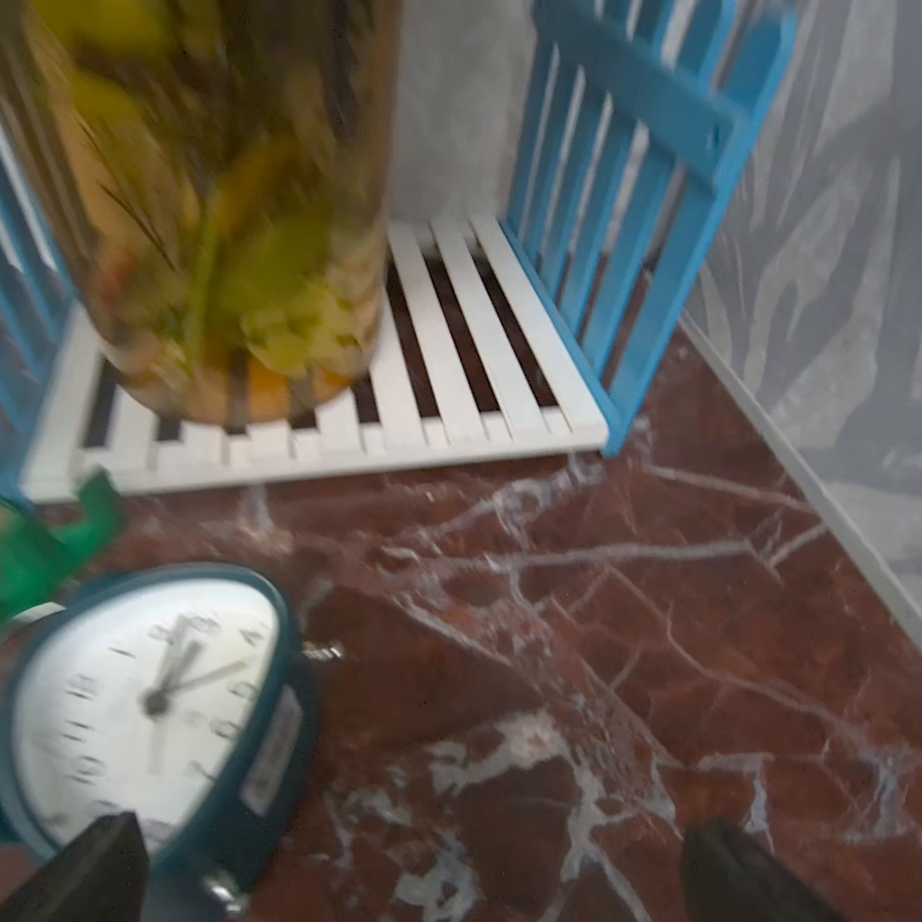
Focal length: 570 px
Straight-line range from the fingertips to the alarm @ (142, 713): 108 millimetres.
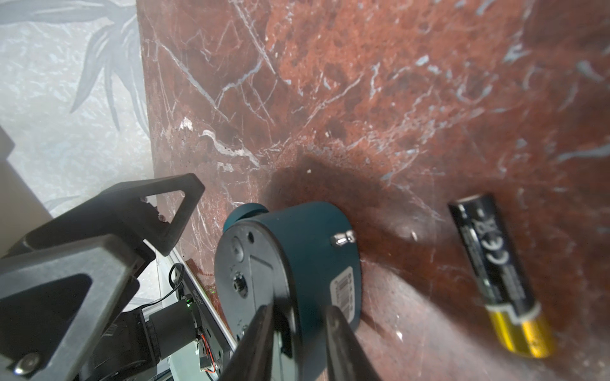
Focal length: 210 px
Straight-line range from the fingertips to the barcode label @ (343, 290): 25 millimetres.
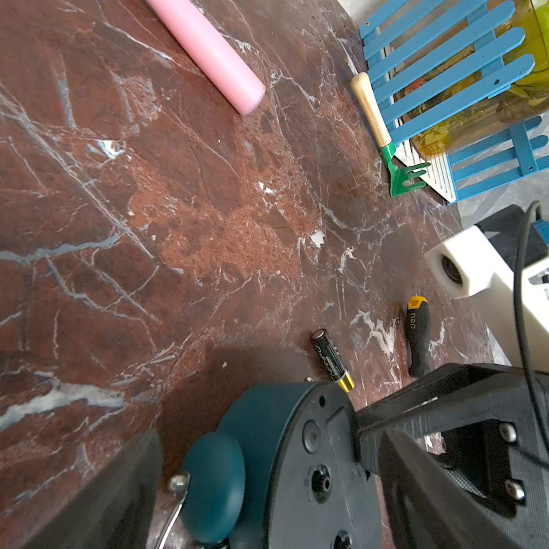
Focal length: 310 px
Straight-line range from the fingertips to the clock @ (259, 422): 44 millimetres.
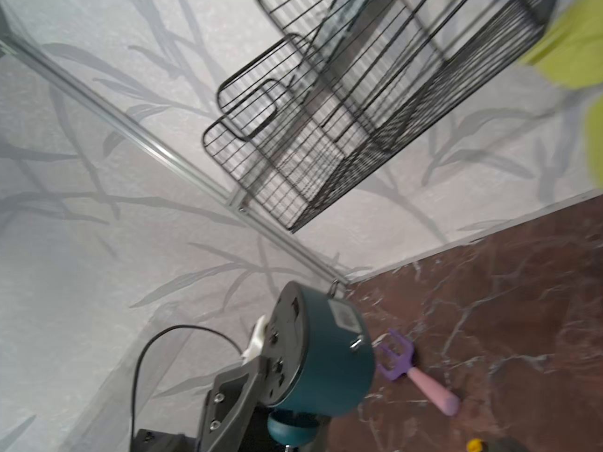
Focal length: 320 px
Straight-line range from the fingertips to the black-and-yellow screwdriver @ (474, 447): 336 millimetres.
